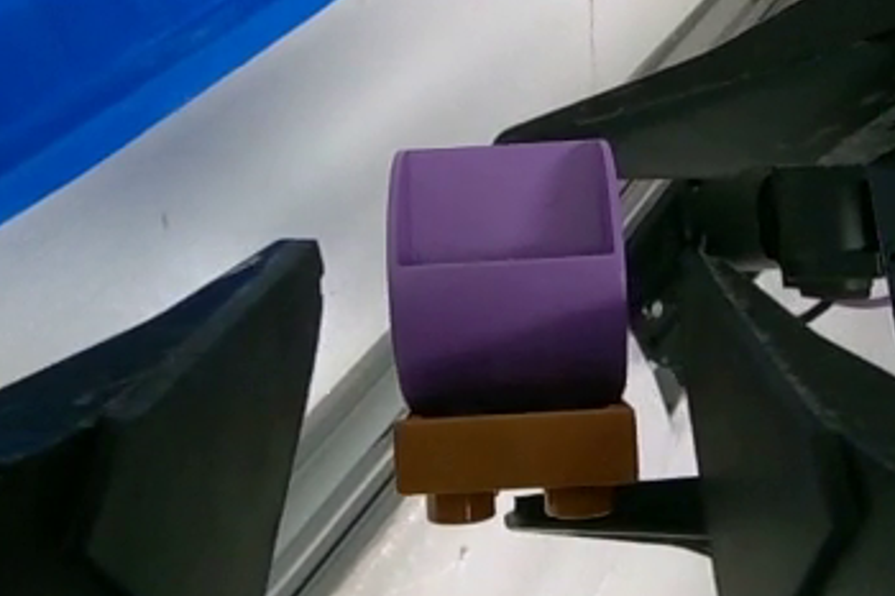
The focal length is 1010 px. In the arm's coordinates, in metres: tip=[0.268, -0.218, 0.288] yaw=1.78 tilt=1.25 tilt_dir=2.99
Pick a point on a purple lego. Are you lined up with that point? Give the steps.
Purple lego: pixel (507, 272)
Going straight down, the gripper lands at: (493, 269)
Gap right in the picture ~ -0.008 m
Gap up in the picture ~ -0.001 m
Picture right, in the arm's axes = (cos(yaw), sin(yaw)) = (cos(1.78), sin(1.78)) = (-0.208, 0.978)
Picture up, in the arm's axes = (-sin(yaw), cos(yaw)) = (-0.978, -0.208)
Move = gap right * picture right + gap up * picture up = -0.008 * (-0.208, 0.978) + (-0.001) * (-0.978, -0.208) = (0.003, -0.008) m
New position = tip + move = (0.268, -0.218) + (0.003, -0.008) = (0.271, -0.226) m
Distance to move = sqrt(0.003**2 + (-0.008)**2) = 0.009 m
Lined up (within 0.02 m)? 0.009 < 0.02, so yes
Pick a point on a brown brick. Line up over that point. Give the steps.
Brown brick: pixel (515, 448)
Going straight down, the gripper lands at: (493, 269)
Gap right in the picture ~ -0.007 m, ignoring height (the point only appears right of the landing spot because of the viewpoint)
Gap up in the picture ~ -0.024 m
Picture right, in the arm's axes = (cos(yaw), sin(yaw)) = (cos(1.78), sin(1.78)) = (-0.208, 0.978)
Picture up, in the arm's axes = (-sin(yaw), cos(yaw)) = (-0.978, -0.208)
Move = gap right * picture right + gap up * picture up = -0.007 * (-0.208, 0.978) + (-0.024) * (-0.978, -0.208) = (0.025, -0.002) m
New position = tip + move = (0.268, -0.218) + (0.025, -0.002) = (0.293, -0.220) m
Distance to move = sqrt(0.025**2 + (-0.002)**2) = 0.025 m
Already lined up (within 0.02 m)? 0.025 >= 0.02, so no
